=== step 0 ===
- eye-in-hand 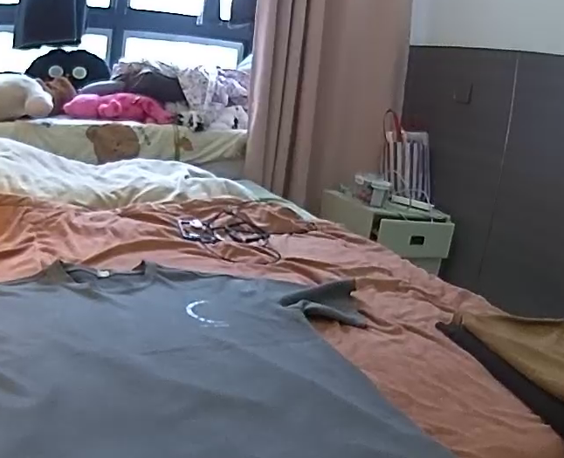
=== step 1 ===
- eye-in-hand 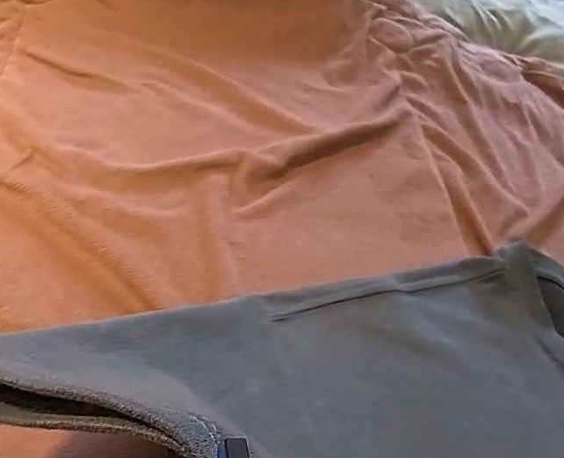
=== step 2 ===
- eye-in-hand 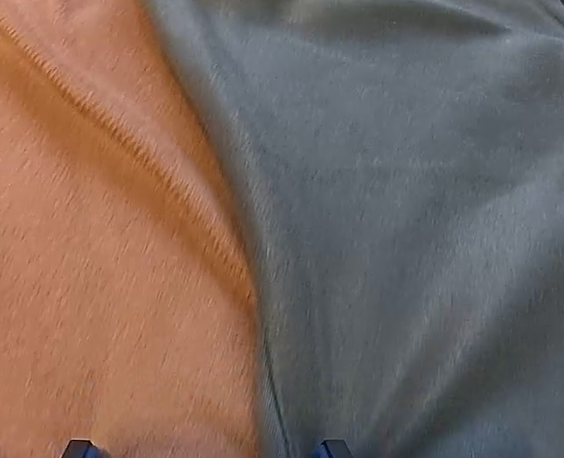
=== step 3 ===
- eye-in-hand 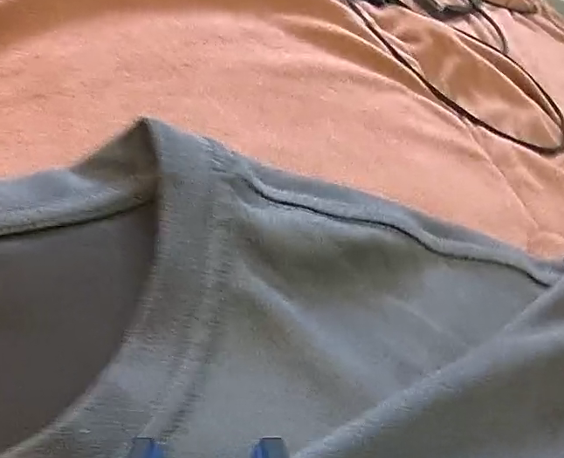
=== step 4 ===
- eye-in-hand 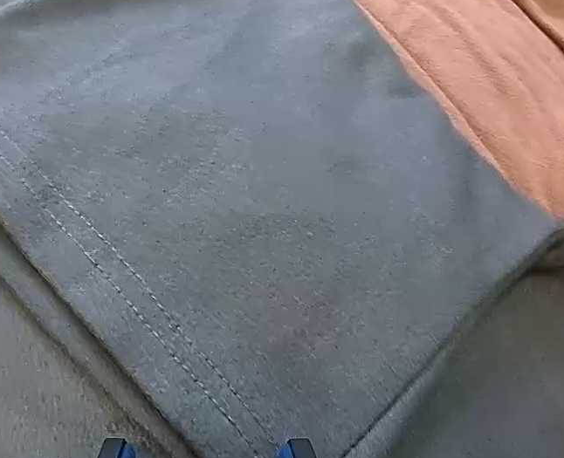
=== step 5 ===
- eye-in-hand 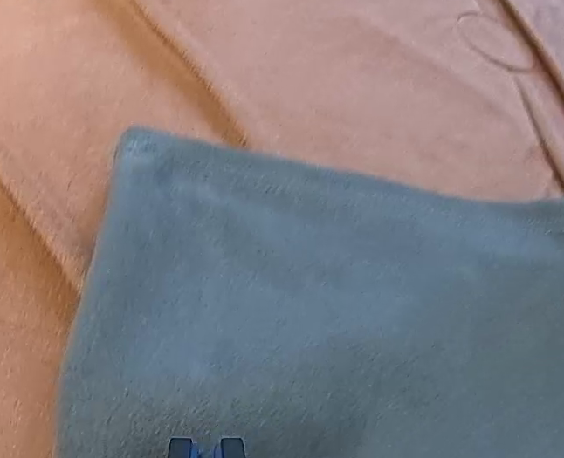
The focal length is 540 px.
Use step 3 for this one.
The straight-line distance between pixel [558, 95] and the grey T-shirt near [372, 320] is 1ft.
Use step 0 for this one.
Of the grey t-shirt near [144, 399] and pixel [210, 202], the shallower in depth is the grey t-shirt near [144, 399].
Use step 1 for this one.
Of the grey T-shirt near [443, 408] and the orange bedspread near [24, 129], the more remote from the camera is the orange bedspread.
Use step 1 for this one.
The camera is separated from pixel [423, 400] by 1ft.
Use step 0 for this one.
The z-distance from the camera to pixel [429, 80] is 8ft.
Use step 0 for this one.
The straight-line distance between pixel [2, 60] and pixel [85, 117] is 2ft.
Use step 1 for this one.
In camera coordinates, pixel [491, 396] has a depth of 1ft.
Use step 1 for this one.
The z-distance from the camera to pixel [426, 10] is 2ft.
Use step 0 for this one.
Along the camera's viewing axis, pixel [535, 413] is 2ft out.
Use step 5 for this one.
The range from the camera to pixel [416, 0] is 1ft.
